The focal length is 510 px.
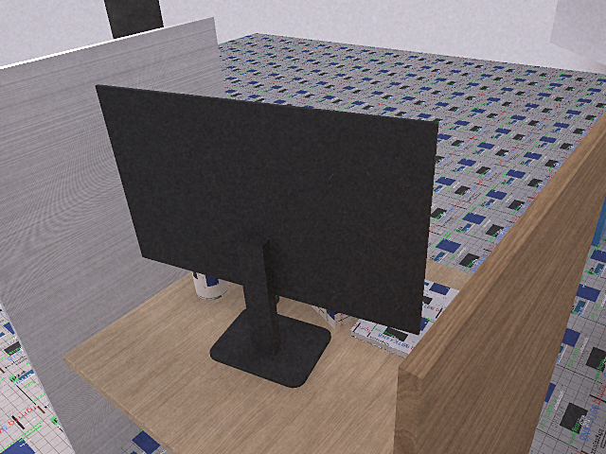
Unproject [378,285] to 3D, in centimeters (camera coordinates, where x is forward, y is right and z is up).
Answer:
(85.2, 12.6, -9.8)

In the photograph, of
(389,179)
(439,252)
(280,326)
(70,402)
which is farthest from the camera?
(439,252)

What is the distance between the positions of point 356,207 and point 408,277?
0.468ft

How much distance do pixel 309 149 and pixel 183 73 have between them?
2.486 ft

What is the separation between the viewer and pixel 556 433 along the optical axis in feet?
5.202

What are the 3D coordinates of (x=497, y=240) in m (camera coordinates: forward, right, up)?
(2.483, 0.950, -0.067)

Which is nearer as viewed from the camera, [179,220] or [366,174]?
[366,174]

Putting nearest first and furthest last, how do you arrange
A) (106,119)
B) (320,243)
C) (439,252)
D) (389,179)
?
(389,179) < (320,243) < (106,119) < (439,252)

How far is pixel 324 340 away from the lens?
1.064m

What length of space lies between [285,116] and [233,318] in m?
0.554

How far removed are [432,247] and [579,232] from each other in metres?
1.658

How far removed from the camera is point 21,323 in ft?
4.046

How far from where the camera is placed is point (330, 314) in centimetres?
109.5

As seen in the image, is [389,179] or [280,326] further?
[280,326]

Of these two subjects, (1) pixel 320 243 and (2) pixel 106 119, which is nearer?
(1) pixel 320 243

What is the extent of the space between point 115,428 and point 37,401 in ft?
1.384

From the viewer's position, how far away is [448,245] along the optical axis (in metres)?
2.473

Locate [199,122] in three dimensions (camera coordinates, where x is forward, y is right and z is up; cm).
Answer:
(84.7, -17.3, 17.4)

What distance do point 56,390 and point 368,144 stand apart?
1141mm

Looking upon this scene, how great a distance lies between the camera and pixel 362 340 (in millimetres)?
1073

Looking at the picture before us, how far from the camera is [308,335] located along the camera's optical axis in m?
1.081

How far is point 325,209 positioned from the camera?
82.1 centimetres

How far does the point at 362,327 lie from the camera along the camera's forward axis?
1.083 meters
